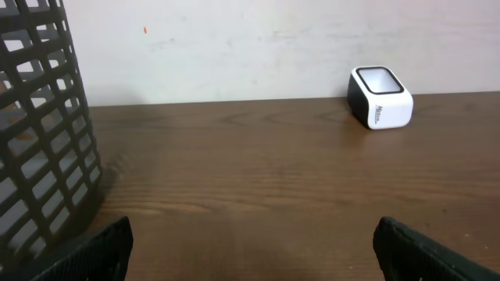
- How far must the jaws travel forward to reach the level of the grey basket at (x=49, y=155)?
(A) 0.27 meters
(B) 0.12 meters
(C) 0.06 meters
(D) 0.58 meters
- (B)
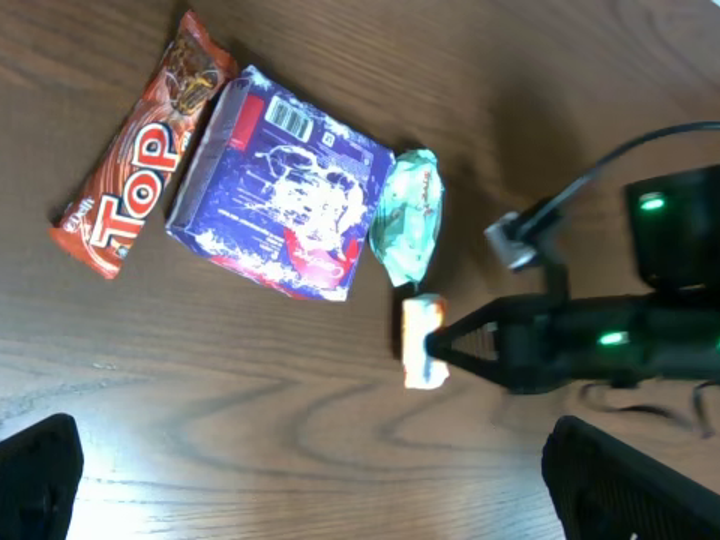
- How far must the jaws travel forward to reach the level of the orange snack pack at (x=95, y=231)?
(A) 0.21 meters
(B) 0.13 meters
(C) 0.34 meters
(D) 0.55 meters
- (A)
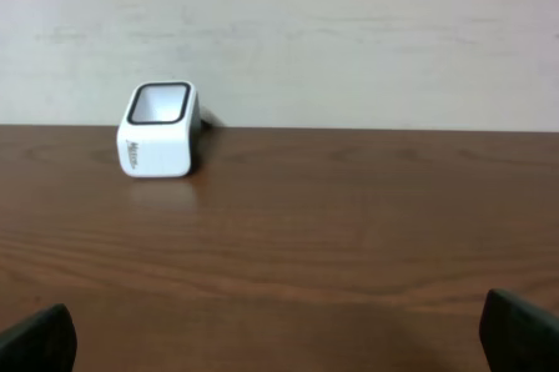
- How far must the jaws travel forward to reach the level of the white scanner at (x=160, y=126)?
(A) 0.57 meters
(B) 0.39 meters
(C) 0.83 meters
(D) 1.22 meters
- (B)
